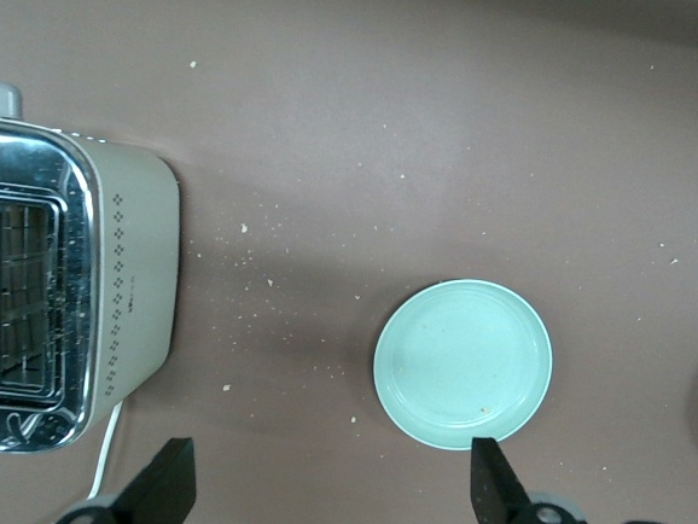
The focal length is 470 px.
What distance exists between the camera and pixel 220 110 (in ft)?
1.637

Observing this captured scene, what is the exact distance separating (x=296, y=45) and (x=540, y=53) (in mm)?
256

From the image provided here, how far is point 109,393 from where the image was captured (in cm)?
39.0

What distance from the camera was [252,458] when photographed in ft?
1.812

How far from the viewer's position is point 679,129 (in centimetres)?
49.7

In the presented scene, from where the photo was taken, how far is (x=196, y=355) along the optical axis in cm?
53.5

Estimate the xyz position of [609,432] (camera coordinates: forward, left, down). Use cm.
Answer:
(54.6, -31.4, 20.6)

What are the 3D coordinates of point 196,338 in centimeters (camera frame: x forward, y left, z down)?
(53.2, 17.2, 8.7)

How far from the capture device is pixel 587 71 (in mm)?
490

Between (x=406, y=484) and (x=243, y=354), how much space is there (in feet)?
0.826

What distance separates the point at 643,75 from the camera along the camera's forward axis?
1.606ft

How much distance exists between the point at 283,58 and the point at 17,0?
0.271 metres

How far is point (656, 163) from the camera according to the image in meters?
0.502

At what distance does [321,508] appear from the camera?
0.561 m

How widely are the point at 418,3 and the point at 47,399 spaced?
0.493 meters

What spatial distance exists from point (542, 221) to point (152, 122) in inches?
17.10

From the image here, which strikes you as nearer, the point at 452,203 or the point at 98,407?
the point at 98,407

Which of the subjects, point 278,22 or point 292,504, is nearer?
point 278,22

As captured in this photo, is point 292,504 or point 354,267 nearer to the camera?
point 354,267

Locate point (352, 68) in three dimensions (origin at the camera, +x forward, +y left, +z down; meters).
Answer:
(0.492, -0.003, -0.203)

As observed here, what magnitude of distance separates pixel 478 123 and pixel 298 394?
14.26 inches
